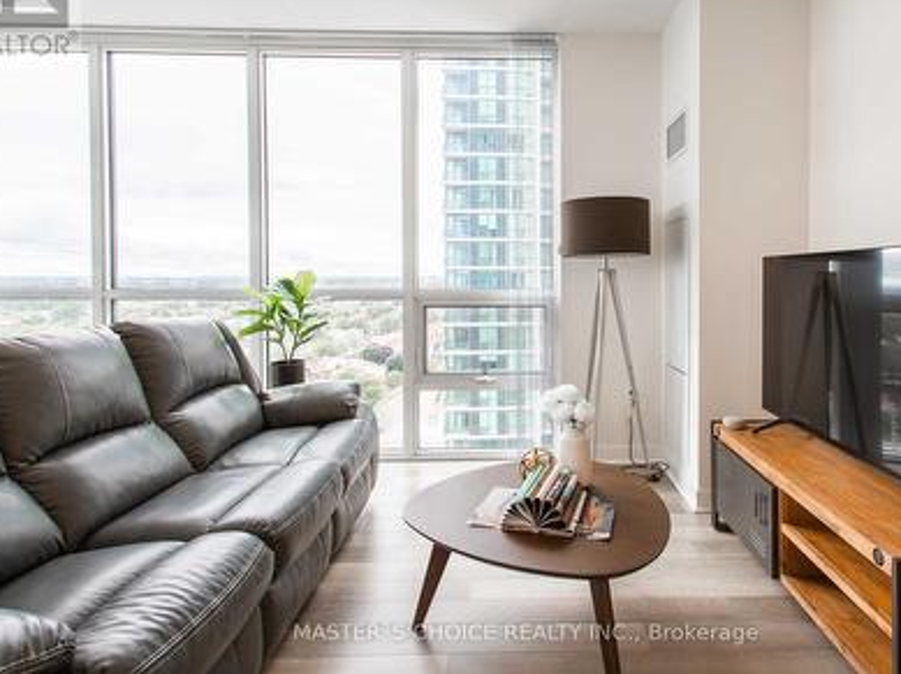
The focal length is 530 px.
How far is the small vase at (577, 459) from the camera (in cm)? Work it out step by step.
Opposite edges: (576, 427), (586, 485)
True size ≈ 21.1 cm
Apparent size = √((586 − 576)² + (485 − 427)²) = 59 px
Distance = focal length × true size ÷ apparent size = 530 × 21.1 ÷ 59 = 189.5 cm
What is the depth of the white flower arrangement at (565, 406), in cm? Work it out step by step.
Opposite edges: (541, 410), (595, 410)
True size ≈ 19.5 cm
Apparent size = 595 − 541 = 54 px
Distance = focal length × true size ÷ apparent size = 530 × 19.5 ÷ 54 = 191.4 cm
